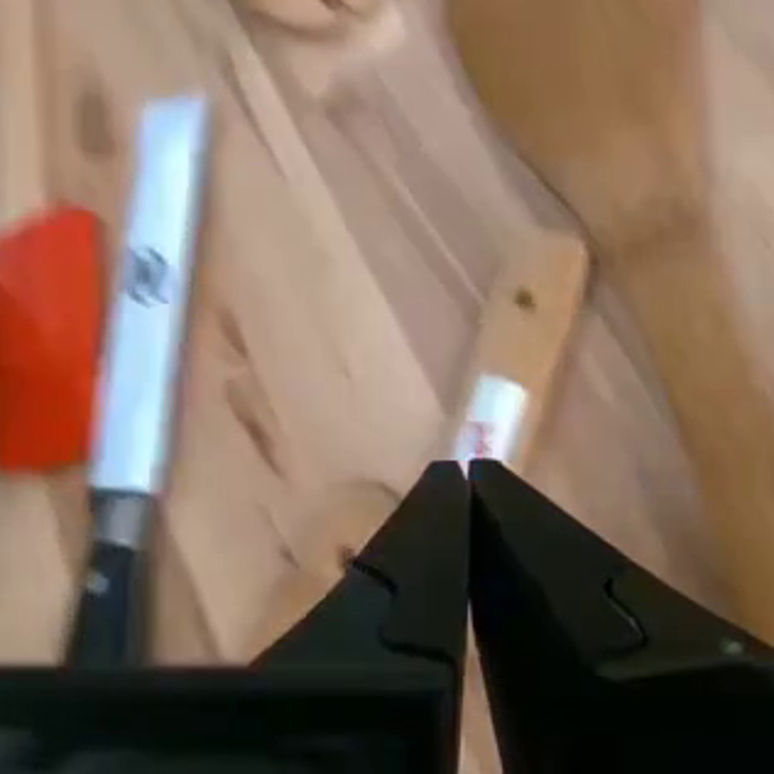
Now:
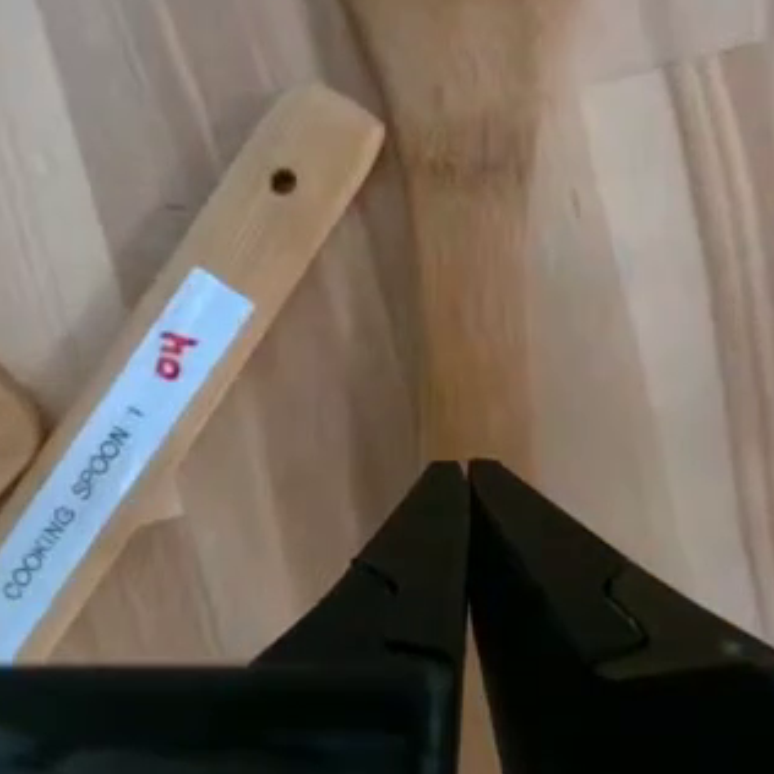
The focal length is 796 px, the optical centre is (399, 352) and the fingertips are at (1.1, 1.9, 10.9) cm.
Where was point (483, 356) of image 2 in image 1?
[712, 380]
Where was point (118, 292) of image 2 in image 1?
[442, 411]
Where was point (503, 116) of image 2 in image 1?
[662, 198]
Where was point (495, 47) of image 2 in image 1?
[642, 157]
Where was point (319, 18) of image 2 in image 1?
[525, 189]
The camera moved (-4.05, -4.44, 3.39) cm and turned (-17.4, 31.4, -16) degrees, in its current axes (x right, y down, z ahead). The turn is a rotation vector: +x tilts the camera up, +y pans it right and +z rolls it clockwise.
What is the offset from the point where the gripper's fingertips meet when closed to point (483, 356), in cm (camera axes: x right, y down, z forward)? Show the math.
Match in image 1: (712, 380)
Lens distortion: small
Without the rotation = (712, 380) rotated by (17.4, -31.4, 16) degrees = (279, 158)
Parallax in x = 279 - 483 = -204 px
Pixels from centre = 279 - 399 = -120 px
Depth = (focal length * move right - pixels from centre * move ahead) / parallax = (796 * (-4.05) - (-120) * 3.39) / (-204) = (-3223.8 - (-406.8)) / (-204) = -2817 / (-204) = 13.8 cm
Right of the camera = (x - centre x) * depth / focal length = (483 - 399) * 13.8 / 796 = 1.5 cm
Down from the camera = (y - centre y) * depth / focal length = (356 - 352) * 13.8 / 796 = 0.1 cm
From the fingertips = (right, down, depth) - fingertips = (1.5, 0.1, 13.8) - (1.1, 1.9, 10.9) = (0.4, -1.8, 2.9) cm
Between the fingers? no
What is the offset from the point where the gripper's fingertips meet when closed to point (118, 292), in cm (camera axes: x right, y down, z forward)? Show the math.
Match in image 1: (442, 411)
Lens distortion: small
Without the rotation = (442, 411) rotated by (17.4, -31.4, 16) degrees = (-16, 95)
Parallax in y = 95 - 292 = -197 px
Pixels from centre = 95 - 352 = -257 px
Depth = (focal length * move down - pixels from centre * move ahead) / parallax = (796 * (-4.44) - (-257) * 3.39) / (-197) = (-3534.24 - (-871.23)) / (-197) = -2663.01 / (-197) = 13.5 cm
Right of the camera = (x - centre x) * depth / focal length = (118 - 399) * 13.5 / 796 = -4.8 cm
Down from the camera = (y - centre y) * depth / focal length = (292 - 352) * 13.5 / 796 = -1.0 cm
From the fingertips = (right, down, depth) - fingertips = (-4.8, -1.0, 13.5) - (1.1, 1.9, 10.9) = (-5.9, -2.9, 2.6) cm
Between the fingers? no
